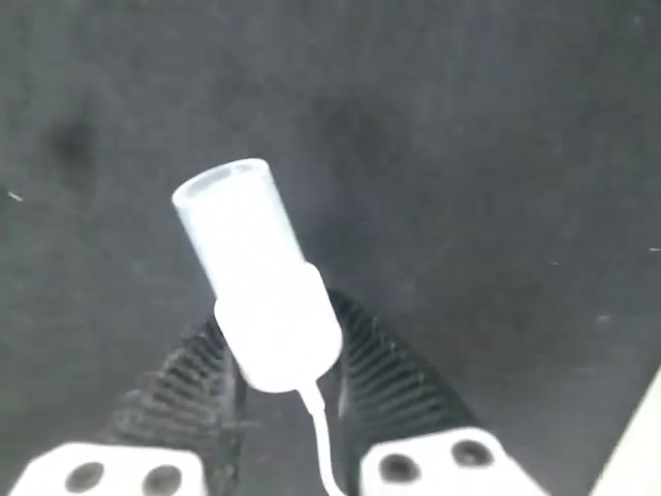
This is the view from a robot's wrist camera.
what is distance of the spot at (182, 138) to the camera
Roughly is fine. around 13 cm
More than 7.7 cm between the camera and the spot at (598, 101)? Yes or no? yes
In this picture, how far from the camera is the spot at (500, 266)? Roughly is fine. around 15 cm
What's the range from the camera to the spot at (410, 465)? Roughly is fine. around 8 cm
